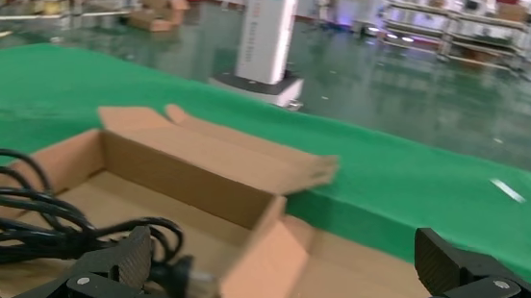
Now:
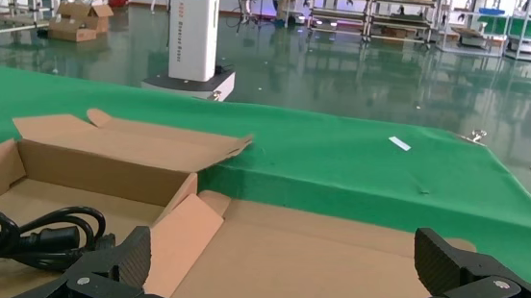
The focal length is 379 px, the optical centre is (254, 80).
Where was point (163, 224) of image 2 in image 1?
[251, 257]
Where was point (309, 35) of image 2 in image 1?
[379, 48]
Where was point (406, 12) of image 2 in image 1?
[492, 35]
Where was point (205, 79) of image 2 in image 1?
[272, 82]
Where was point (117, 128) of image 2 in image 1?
[194, 128]
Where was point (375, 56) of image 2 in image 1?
[450, 78]
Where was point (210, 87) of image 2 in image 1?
[275, 91]
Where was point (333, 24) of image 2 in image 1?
[407, 39]
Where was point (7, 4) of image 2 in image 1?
out of view
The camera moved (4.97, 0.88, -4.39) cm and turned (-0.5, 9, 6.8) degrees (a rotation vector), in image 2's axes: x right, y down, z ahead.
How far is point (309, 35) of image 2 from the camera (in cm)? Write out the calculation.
Match in image 1: (379, 48)
Lens distortion: small
Without the rotation = (379, 48) rotated by (0.5, -9, -6.8) degrees = (311, 35)
Shift in x = 311 - 309 = 2 px, too small to triangulate
Estimated depth ≈ 600.1 cm
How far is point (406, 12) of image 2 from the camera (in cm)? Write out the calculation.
Match in image 1: (492, 35)
Lens distortion: small
Without the rotation = (492, 35) rotated by (0.5, -9, -6.8) degrees = (410, 13)
Shift in x = 410 - 406 = 4 px, too small to triangulate
Estimated depth ≈ 598.5 cm
